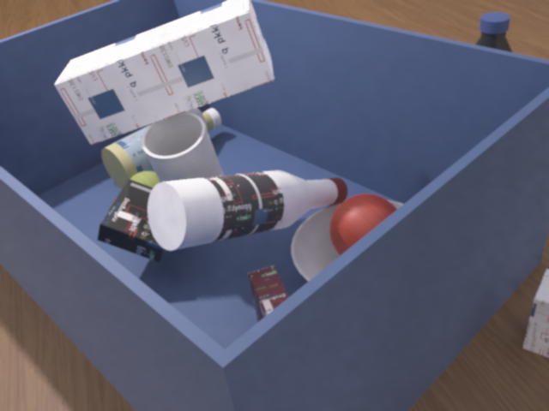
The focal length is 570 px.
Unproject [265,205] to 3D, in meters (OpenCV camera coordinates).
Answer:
(-0.008, 0.000, 0.537)

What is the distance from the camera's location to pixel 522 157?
0.454 metres

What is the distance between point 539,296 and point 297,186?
240 millimetres

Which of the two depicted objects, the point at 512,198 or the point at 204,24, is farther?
the point at 204,24

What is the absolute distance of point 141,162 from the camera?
77.6 centimetres

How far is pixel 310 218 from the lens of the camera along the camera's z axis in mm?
641

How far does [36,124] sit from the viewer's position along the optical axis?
781 millimetres

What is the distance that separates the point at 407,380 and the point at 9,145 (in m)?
0.598

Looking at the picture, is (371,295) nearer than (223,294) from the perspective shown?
Yes

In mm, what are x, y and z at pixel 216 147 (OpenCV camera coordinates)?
(-89, -89, 872)

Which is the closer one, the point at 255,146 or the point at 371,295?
the point at 371,295

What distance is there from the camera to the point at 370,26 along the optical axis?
24.01 inches

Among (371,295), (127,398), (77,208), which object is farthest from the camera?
(77,208)

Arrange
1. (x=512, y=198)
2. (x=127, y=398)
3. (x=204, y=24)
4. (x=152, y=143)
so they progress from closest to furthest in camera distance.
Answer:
(x=512, y=198) → (x=127, y=398) → (x=204, y=24) → (x=152, y=143)

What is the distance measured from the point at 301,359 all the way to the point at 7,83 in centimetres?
59.7

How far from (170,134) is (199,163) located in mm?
64

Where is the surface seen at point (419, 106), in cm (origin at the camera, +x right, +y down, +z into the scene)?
(15.7, -10.7, 61.5)

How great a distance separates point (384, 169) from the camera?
703 mm

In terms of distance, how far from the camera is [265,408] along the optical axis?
1.038ft

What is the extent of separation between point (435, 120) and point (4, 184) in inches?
16.62

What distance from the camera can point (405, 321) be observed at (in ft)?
1.345

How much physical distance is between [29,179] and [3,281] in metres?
0.176

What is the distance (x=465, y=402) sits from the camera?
0.487 meters
